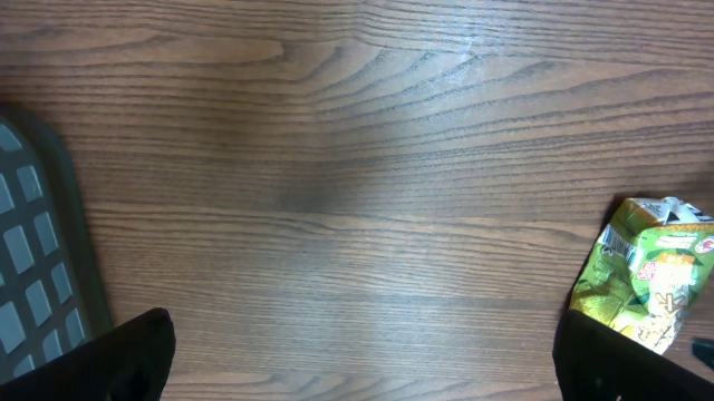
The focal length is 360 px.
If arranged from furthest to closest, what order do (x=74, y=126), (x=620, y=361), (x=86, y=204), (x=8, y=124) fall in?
1. (x=86, y=204)
2. (x=74, y=126)
3. (x=8, y=124)
4. (x=620, y=361)

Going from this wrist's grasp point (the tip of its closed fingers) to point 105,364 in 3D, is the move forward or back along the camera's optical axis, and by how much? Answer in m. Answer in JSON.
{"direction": "back", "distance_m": 0.024}

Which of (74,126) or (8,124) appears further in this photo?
(74,126)

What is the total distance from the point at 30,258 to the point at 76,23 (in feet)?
0.518

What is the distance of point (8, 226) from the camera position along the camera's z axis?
0.212m

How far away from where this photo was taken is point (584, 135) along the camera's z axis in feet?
0.871

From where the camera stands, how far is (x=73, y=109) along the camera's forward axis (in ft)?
0.852

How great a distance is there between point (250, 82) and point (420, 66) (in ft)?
0.390

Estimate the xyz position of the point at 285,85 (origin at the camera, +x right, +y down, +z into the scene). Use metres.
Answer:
(-0.052, -0.082, 0.254)

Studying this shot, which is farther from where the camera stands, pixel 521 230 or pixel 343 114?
pixel 521 230

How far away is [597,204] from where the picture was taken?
283mm

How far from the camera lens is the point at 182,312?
0.317 meters

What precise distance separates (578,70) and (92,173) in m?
0.366

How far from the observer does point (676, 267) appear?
0.263 meters

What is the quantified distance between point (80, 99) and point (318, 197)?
18.4 cm

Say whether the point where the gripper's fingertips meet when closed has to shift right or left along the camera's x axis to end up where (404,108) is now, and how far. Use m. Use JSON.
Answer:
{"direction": "right", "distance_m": 0.033}

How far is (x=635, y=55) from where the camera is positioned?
0.247 meters

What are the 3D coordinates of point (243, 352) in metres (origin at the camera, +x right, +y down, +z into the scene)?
(-0.106, 0.139, 0.331)

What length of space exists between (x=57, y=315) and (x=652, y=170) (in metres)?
0.444

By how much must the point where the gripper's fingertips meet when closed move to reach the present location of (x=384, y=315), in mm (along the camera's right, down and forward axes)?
(23, 66, 223)

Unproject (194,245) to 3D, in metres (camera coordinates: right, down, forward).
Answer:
(-0.134, 0.036, 0.295)

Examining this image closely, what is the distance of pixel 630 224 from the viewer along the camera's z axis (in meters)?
0.265

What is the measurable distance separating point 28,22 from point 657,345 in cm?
51.8

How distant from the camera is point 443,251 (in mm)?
297

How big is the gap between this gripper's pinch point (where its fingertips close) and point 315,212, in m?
0.195

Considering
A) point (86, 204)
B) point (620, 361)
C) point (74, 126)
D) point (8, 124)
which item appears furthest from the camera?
point (86, 204)
